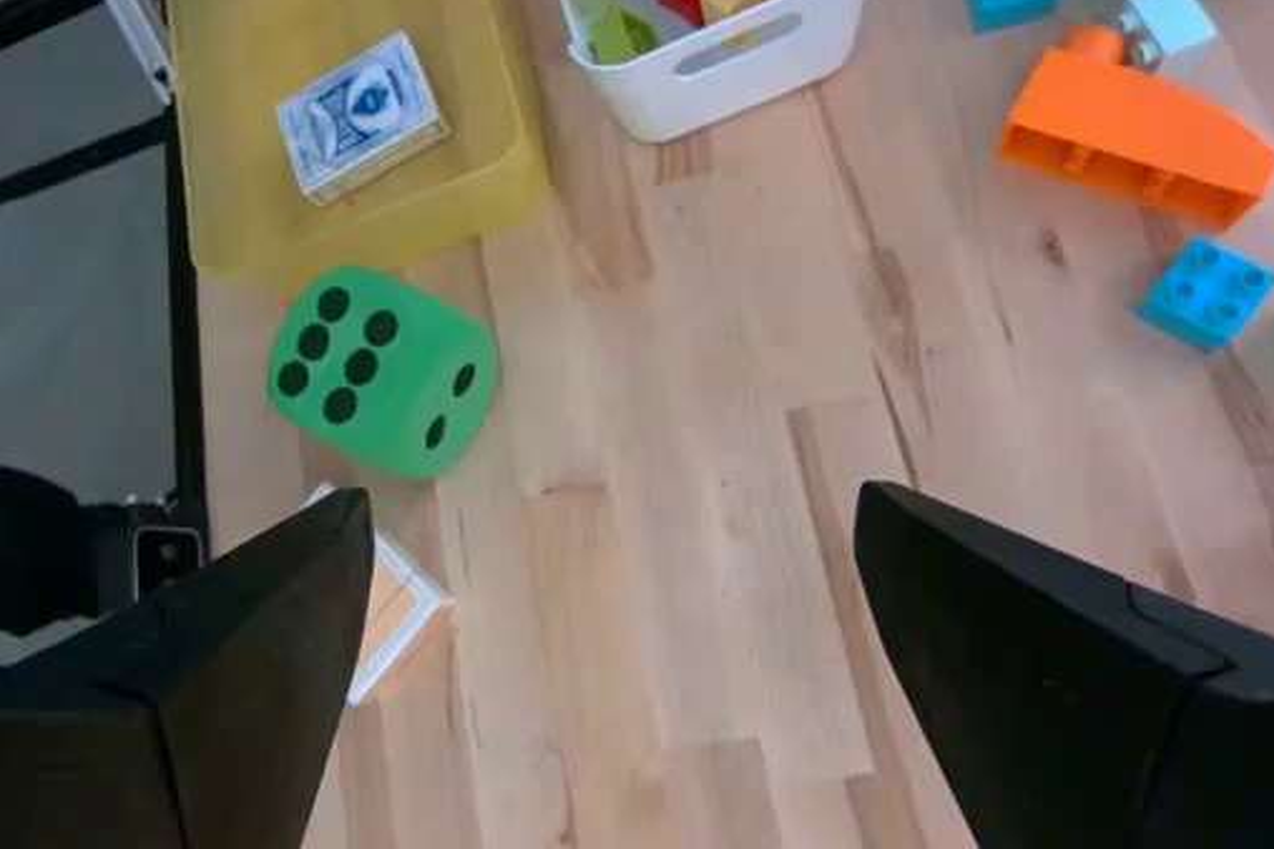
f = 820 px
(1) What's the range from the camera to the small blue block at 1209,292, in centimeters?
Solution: I'd say 31.3 centimeters.
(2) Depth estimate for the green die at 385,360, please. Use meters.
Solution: Approximately 0.355 meters.
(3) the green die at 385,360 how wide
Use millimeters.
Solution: That'd be about 104 millimeters.
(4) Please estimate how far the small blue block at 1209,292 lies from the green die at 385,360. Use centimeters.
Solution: They're about 33.0 centimeters apart.
